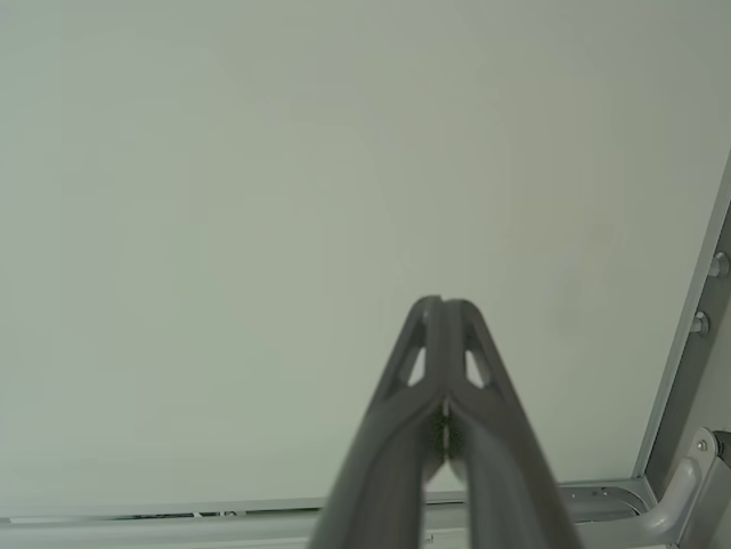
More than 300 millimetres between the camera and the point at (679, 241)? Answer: yes
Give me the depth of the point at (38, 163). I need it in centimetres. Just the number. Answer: 63.7
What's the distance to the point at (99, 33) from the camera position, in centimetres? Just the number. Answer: 57.2
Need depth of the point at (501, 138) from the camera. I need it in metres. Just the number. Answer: 0.618
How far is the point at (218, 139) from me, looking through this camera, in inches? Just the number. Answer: 24.7
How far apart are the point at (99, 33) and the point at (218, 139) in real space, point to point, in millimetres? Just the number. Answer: 147
